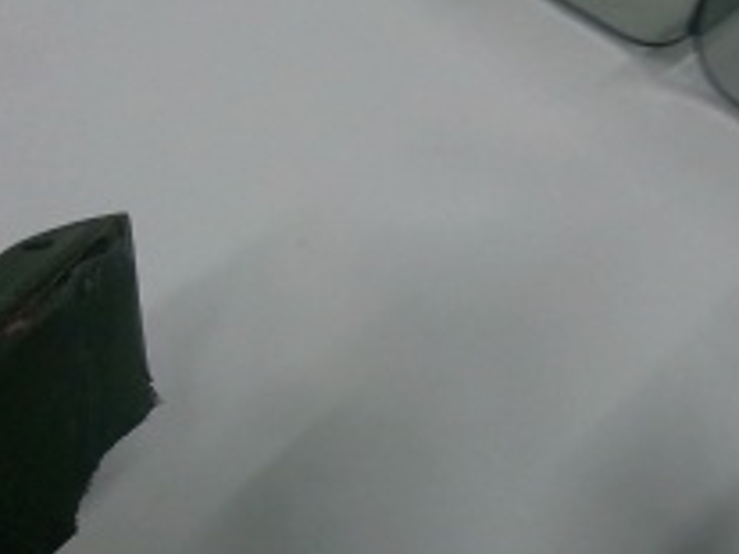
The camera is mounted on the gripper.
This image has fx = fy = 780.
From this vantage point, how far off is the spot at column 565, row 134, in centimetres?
15.6 cm

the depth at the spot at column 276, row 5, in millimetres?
183 mm

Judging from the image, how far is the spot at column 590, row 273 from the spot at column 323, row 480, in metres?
0.059 m

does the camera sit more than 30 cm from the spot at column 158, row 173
No

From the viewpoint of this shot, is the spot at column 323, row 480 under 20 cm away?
Yes

